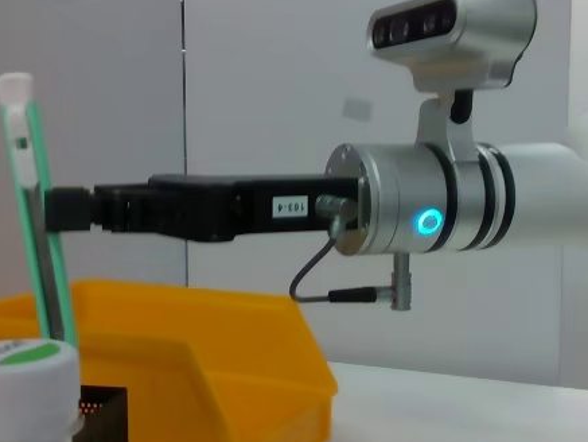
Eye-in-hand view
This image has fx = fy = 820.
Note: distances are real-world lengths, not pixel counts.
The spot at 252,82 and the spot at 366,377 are thirty-four centimetres apart.
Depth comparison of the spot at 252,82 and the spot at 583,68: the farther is the spot at 583,68.
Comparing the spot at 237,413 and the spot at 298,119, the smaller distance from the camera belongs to the spot at 237,413.
